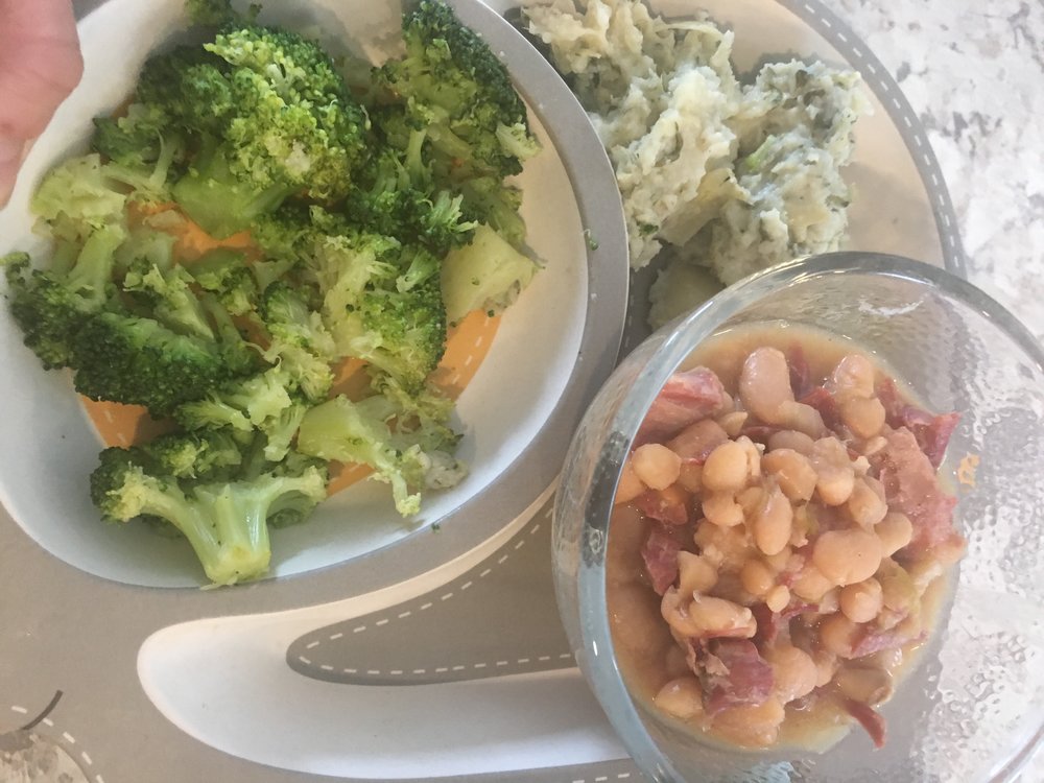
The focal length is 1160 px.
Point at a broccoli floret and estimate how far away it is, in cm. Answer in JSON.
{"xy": [206, 506], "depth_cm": 25.0}
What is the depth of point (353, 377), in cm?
27.3
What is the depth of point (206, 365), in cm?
24.7
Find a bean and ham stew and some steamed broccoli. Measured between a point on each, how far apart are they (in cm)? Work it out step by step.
Bean and ham stew: at (779, 542), depth ~ 22.6 cm
Steamed broccoli: at (255, 122), depth ~ 23.7 cm
Gap across the image ~ 13.4 cm
Depth gap = 23.7 - 22.6 = 1.1 cm
Total distance = sqrt(gap across the image**2 + depth gap**2) = sqrt(13.4**2 + 1.1**2) = 13.4 cm
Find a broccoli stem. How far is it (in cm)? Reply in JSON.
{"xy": [96, 265], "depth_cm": 24.6}
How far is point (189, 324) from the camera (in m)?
0.250
